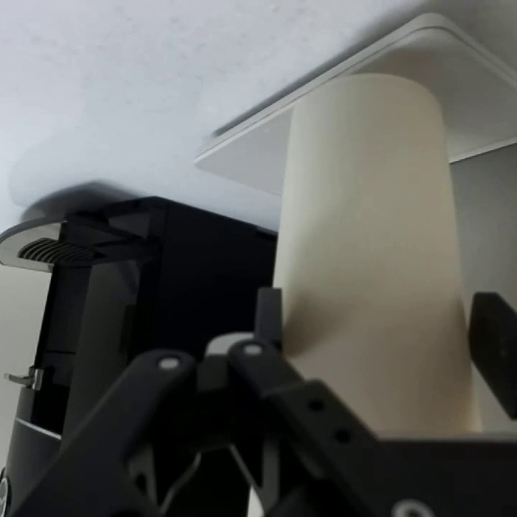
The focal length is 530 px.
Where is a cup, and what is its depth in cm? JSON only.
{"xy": [375, 237], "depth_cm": 16.6}
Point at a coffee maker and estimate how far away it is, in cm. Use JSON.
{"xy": [198, 273], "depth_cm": 47.1}
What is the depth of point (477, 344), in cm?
15.9
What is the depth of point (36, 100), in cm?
30.6
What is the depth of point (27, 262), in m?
0.581
